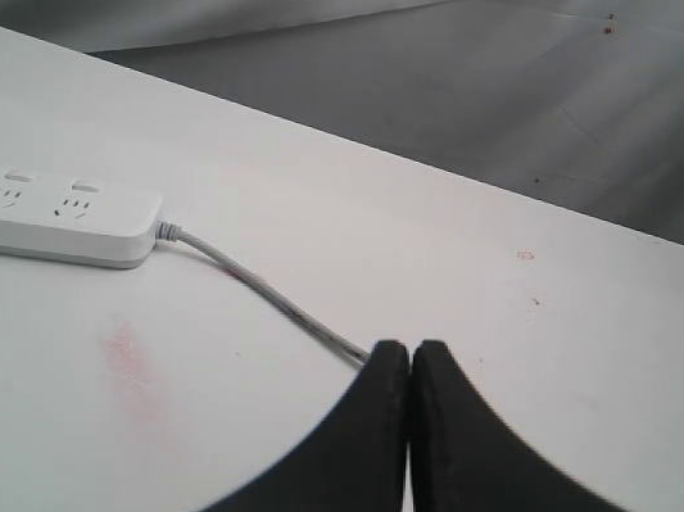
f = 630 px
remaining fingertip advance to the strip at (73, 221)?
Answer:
~11.4in
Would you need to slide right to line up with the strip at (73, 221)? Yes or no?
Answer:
No
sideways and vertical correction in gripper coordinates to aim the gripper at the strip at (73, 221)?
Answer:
8.2in left, then 2.3in down
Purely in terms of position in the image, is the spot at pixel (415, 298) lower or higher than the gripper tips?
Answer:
Higher
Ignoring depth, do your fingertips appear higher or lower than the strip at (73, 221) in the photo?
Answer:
Lower
